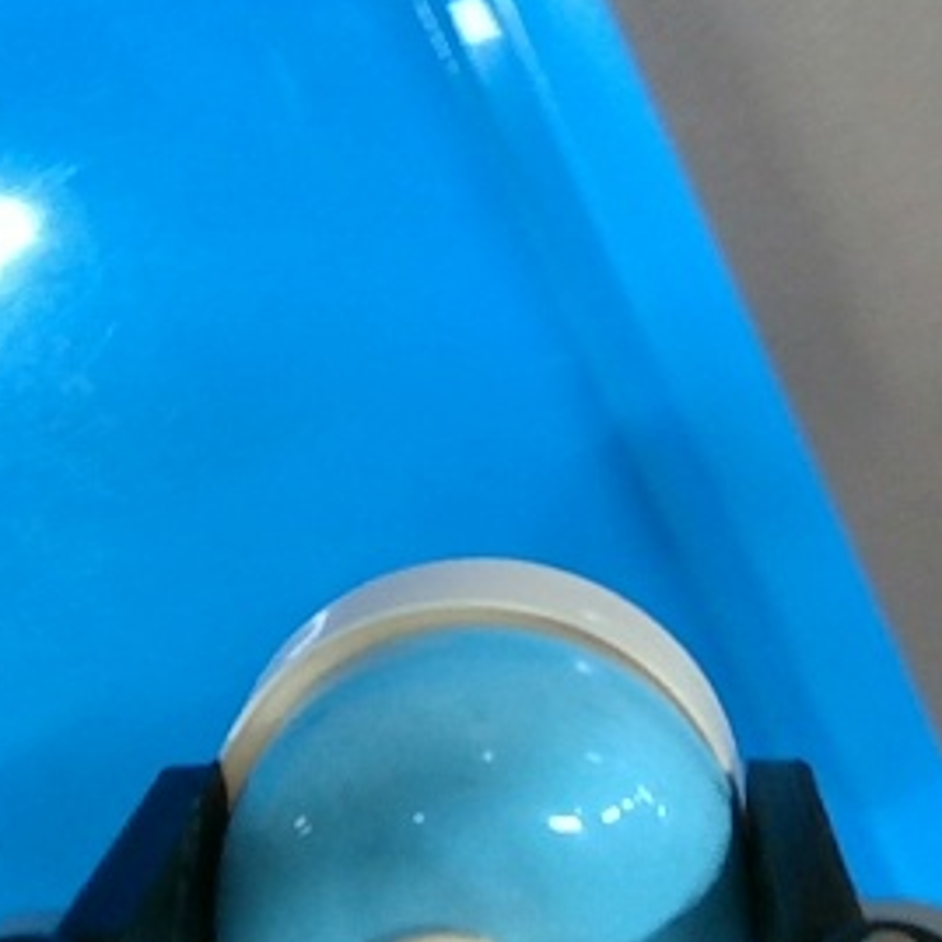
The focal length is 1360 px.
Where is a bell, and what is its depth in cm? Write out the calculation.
Location: (478, 887)
Opposite edges: (222, 861), (744, 861)
Apparent size = 744 - 222 = 522 px
Actual size ≈ 5.1 cm
Depth = focal length · actual size / apparent size = 1360 · 5.1 / 522 = 13.3 cm
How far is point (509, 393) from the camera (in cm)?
21.5
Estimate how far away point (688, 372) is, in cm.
18.7
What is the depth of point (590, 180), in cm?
18.3
